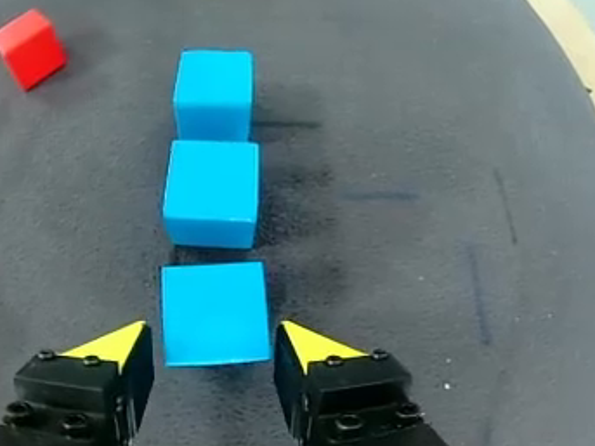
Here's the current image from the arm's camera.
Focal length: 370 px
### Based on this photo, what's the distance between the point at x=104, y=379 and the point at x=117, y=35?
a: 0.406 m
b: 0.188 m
b

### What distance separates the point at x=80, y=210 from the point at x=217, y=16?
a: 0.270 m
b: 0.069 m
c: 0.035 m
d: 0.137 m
d

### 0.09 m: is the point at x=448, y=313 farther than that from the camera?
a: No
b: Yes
b

